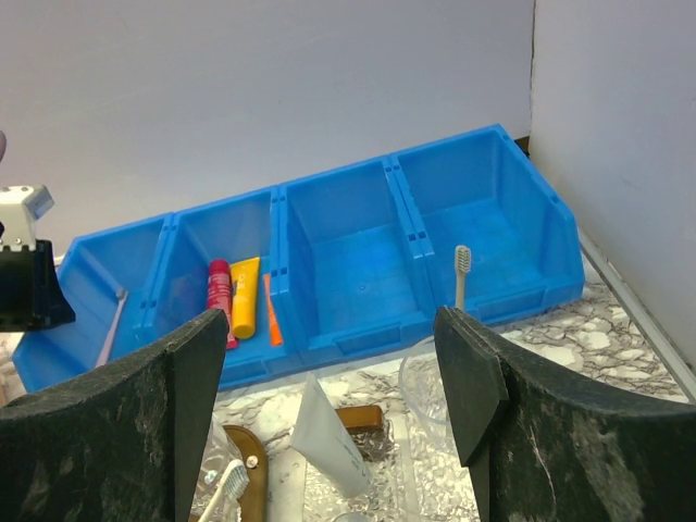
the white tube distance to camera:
11 inches
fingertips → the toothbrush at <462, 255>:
9 inches
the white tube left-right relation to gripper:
left
